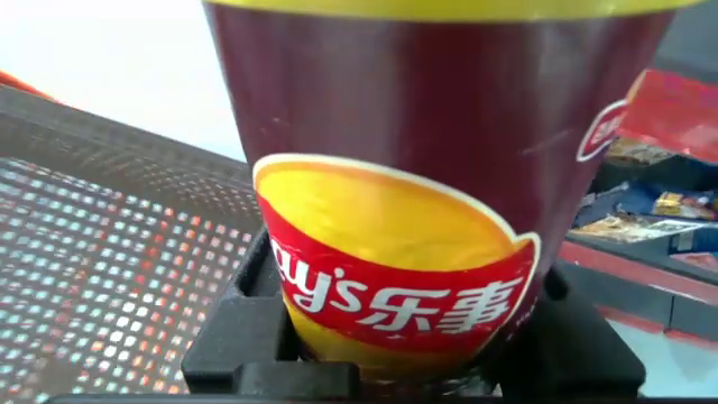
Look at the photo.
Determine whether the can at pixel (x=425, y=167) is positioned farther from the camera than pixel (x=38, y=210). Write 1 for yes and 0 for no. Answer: 0
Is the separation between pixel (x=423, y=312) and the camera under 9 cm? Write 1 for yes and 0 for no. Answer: 1
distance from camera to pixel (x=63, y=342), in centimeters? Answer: 28.3 cm
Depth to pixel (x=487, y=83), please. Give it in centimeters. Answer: 4.5 cm
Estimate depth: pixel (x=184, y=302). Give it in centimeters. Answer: 29.1 cm
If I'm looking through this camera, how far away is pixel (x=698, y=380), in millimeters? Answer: 1015 mm
